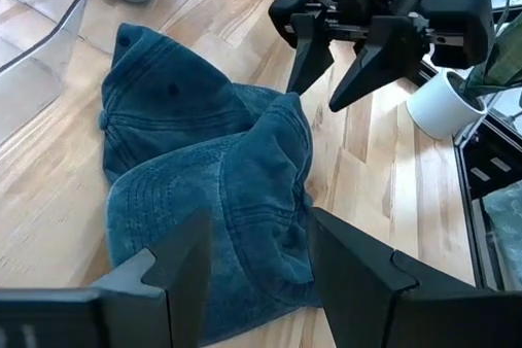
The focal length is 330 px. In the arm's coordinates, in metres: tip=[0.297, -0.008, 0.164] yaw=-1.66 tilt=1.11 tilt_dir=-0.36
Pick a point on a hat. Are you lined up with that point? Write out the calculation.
Hat: at (213, 184)
Going straight down, the gripper lands at: (139, 329)
Gap right in the image: about 0.018 m
Gap up in the image: about 0.080 m
Image right, in the arm's axes = (cos(yaw), sin(yaw)) = (cos(-1.66), sin(-1.66)) = (-0.089, -0.996)
Image up, in the arm's axes = (-sin(yaw), cos(yaw)) = (0.996, -0.089)
Move = gap right * image right + gap up * image up = 0.018 * (-0.089, -0.996) + 0.080 * (0.996, -0.089) = (0.078, -0.025) m
Target = tip + move = (0.297, -0.008) + (0.078, -0.025) = (0.375, -0.033) m
Length of the move = sqrt(0.078^2 + (-0.025)^2) = 0.082 m
Lined up (within 0.02 m)? 0.082 >= 0.02, so no
